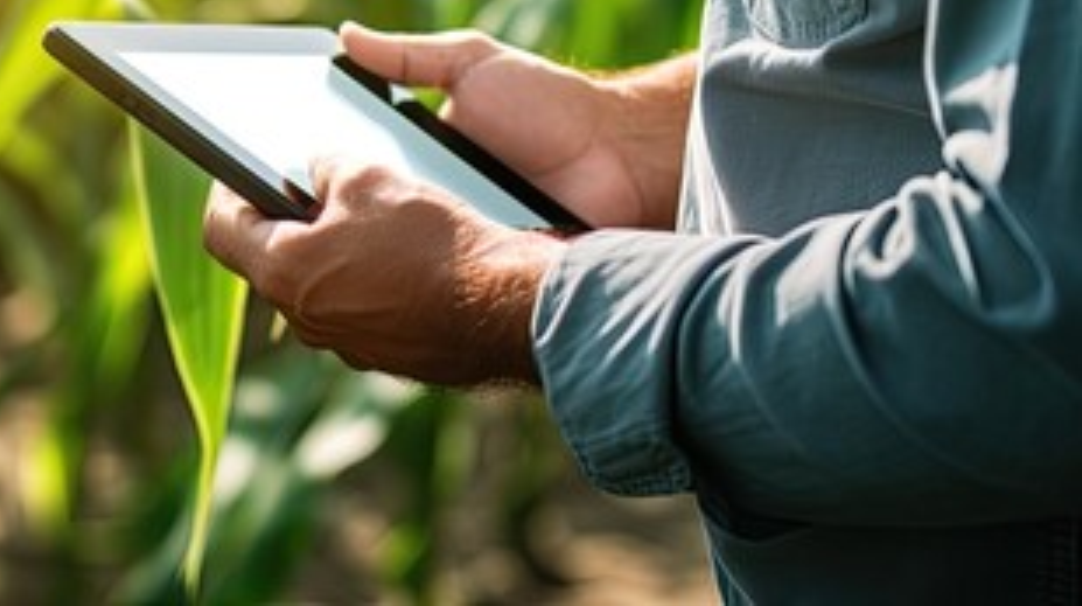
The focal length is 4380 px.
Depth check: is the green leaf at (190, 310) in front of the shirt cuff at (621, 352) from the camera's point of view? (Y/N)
N
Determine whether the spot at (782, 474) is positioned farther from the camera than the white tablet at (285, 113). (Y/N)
N
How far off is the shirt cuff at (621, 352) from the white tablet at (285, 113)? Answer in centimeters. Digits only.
30.1
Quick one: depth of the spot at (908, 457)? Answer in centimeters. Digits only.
155.1
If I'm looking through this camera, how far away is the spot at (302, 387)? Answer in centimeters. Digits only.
268.8
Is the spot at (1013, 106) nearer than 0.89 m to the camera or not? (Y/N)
N
